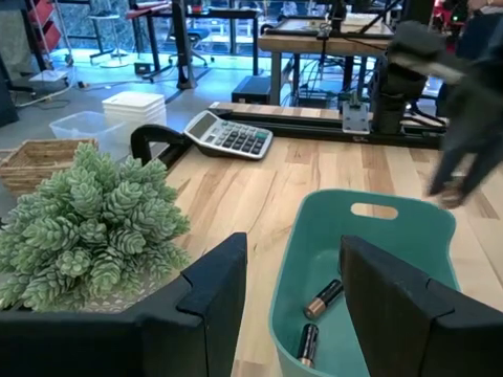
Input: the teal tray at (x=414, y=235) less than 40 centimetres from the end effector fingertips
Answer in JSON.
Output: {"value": true}
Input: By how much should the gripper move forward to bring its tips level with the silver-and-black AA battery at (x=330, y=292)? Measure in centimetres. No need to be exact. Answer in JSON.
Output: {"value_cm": 18}
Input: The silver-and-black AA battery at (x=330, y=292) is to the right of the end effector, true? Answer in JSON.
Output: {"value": true}
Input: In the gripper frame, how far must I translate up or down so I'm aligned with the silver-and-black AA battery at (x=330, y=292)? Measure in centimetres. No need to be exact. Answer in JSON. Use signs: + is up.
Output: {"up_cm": -15}
